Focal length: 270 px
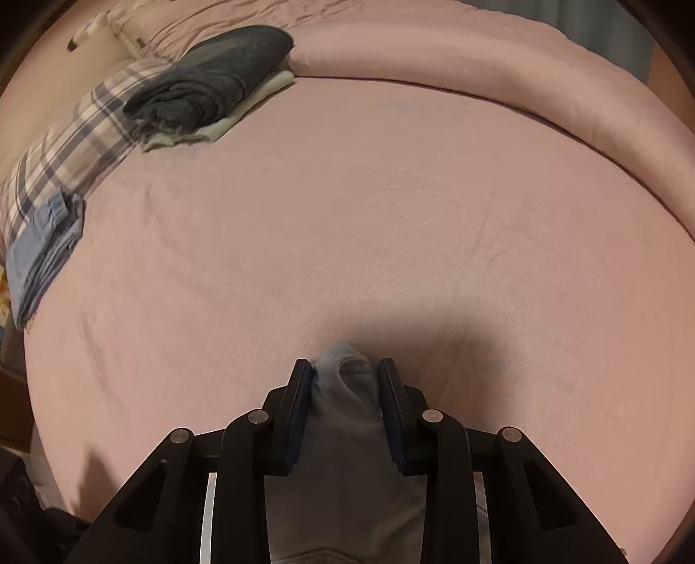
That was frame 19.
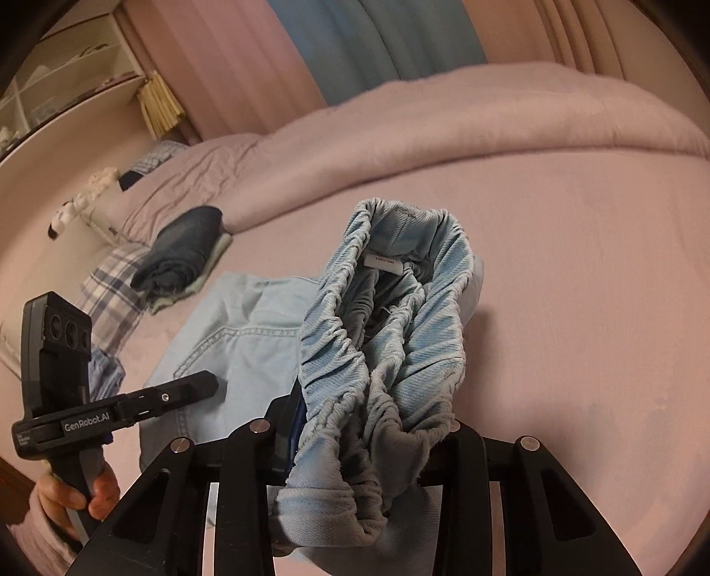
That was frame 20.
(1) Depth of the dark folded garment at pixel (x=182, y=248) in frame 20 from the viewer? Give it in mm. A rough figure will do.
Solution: 452
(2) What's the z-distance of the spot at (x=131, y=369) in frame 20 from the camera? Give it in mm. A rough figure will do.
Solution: 389
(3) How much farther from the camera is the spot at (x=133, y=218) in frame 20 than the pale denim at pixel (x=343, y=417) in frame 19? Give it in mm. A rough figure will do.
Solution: 557
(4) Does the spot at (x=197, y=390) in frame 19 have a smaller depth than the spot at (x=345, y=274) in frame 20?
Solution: no
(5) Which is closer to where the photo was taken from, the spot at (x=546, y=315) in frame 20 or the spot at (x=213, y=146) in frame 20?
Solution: spot at (x=546, y=315) in frame 20
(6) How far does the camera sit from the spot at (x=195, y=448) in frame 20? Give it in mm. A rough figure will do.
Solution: 64
